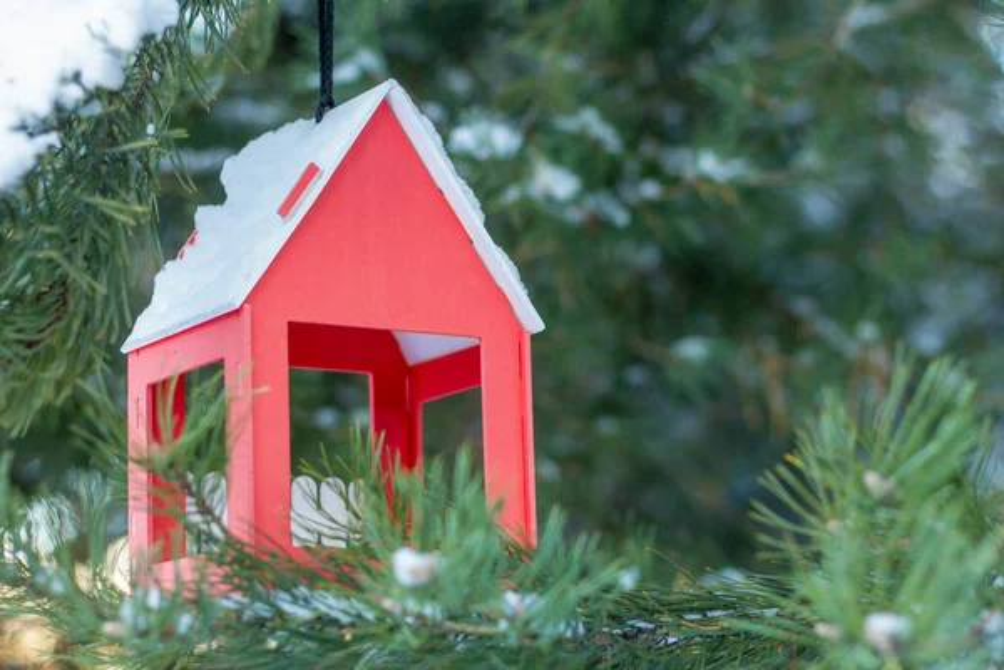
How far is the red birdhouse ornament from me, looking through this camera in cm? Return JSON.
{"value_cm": 81.3}
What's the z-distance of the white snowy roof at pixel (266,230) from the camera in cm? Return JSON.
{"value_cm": 81.3}
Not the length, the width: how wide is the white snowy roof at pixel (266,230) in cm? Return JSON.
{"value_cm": 15.4}
